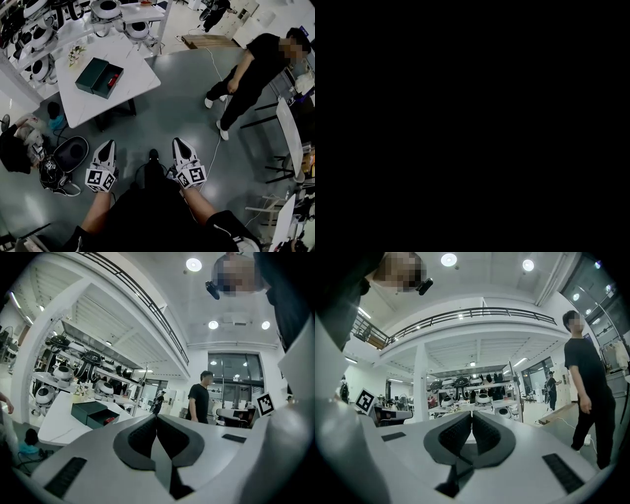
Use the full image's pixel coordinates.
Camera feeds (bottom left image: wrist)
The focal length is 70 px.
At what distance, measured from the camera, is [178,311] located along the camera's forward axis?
268.6 cm

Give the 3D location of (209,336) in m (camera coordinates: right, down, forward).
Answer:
(3.140, -2.461, 3.442)

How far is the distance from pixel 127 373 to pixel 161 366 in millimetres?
2275

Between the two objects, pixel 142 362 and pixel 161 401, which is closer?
pixel 161 401

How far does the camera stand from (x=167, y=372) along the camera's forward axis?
4582mm

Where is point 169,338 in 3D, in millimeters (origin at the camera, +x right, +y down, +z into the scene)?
(411, -1171, 2025)

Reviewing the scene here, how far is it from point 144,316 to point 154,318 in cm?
24.5

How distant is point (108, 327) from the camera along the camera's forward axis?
1871 mm

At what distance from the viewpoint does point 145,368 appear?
5.607 feet

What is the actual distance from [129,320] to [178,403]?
390.8 cm

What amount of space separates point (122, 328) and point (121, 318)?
0.39m

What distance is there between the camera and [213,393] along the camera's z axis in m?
3.33

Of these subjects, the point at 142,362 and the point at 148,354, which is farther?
the point at 142,362

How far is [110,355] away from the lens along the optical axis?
147.5 cm

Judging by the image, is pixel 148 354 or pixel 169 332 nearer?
pixel 169 332

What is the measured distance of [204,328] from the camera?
307.0 cm

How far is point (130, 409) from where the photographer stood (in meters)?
2.21
